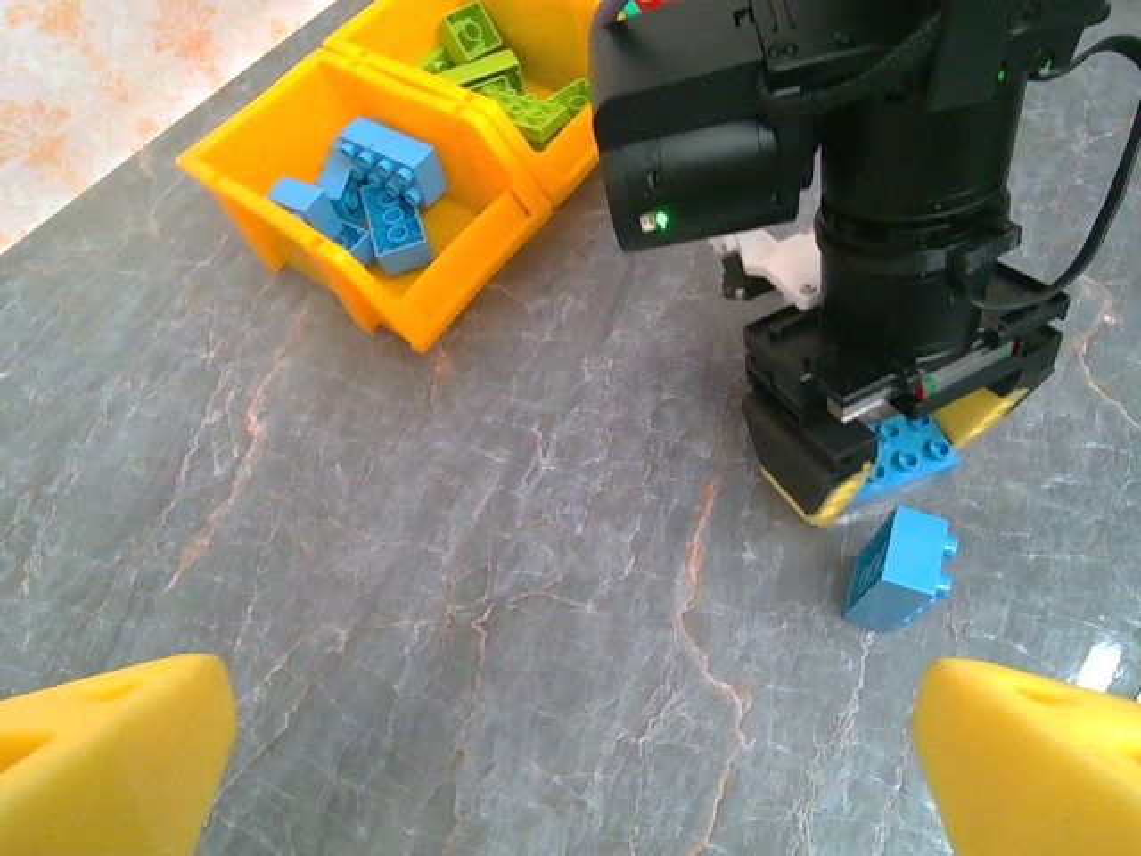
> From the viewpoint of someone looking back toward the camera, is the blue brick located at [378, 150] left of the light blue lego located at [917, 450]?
no
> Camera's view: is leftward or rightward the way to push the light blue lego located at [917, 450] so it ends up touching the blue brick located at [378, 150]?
leftward
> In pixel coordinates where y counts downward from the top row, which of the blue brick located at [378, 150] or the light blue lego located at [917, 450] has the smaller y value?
the blue brick
